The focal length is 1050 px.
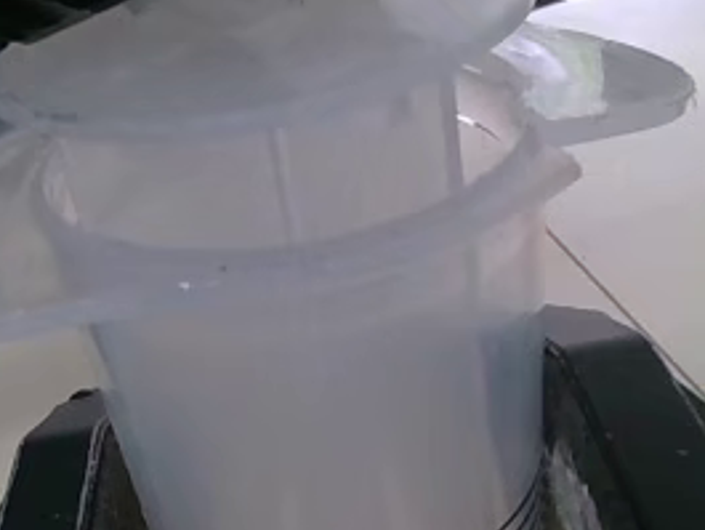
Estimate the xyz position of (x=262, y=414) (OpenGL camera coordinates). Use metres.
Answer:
(-0.006, -0.010, -0.069)

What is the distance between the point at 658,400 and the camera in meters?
0.074

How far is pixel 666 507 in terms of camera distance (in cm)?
6.4

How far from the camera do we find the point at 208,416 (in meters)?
0.069

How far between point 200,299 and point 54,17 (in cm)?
2.2

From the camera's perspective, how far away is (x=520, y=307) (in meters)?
0.074

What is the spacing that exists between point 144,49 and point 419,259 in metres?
0.023

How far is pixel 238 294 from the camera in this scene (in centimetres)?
6.5

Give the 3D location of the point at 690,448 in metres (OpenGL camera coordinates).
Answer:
(0.021, -0.012, -0.069)

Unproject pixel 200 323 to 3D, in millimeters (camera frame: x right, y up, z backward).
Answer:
(-10, -4, -67)

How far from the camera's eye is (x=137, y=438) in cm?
7.3

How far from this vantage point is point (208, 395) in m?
0.069

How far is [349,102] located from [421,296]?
13 millimetres

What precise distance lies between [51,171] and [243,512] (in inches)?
1.12

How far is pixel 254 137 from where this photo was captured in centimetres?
6.5

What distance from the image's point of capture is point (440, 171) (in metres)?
0.069
